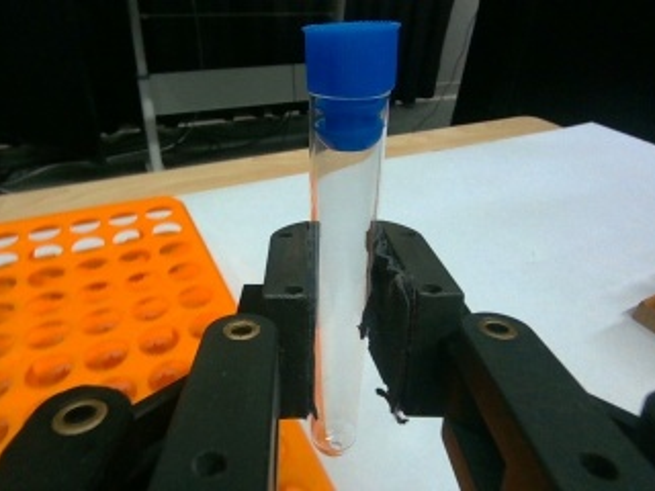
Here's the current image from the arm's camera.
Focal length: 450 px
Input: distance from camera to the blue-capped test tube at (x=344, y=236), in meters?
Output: approximately 0.076 meters
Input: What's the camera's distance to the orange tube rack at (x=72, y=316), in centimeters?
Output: approximately 20.3 centimeters
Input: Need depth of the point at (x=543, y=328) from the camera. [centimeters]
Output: approximately 29.5 centimeters
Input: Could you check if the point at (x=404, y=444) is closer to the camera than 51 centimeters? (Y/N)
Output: Y
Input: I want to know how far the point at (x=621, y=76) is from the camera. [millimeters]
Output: approximately 1124 millimeters
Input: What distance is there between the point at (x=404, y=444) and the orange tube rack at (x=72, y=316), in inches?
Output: approximately 6.7 inches
